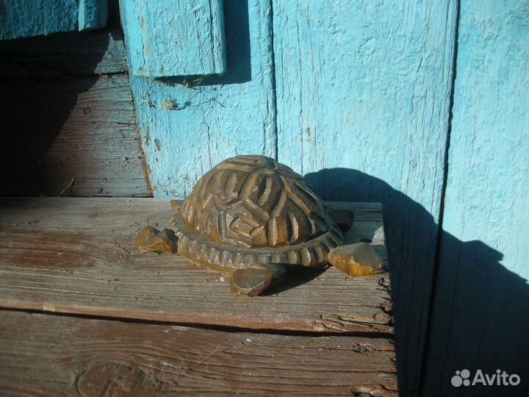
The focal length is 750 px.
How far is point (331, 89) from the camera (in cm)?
81.9
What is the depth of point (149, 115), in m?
0.874
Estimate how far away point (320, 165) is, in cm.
85.6
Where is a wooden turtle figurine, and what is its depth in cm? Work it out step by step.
Position in the image: (257, 226)
Opposite edges: (147, 226), (374, 251)
Size in pixels = sqrt((374 - 147)**2 + (251 - 226)**2) = 228 px
Real size ~ 22.0 cm
Depth = focal length * real size / size in pixels = 750 * 22.0 / 228 = 72.4 cm
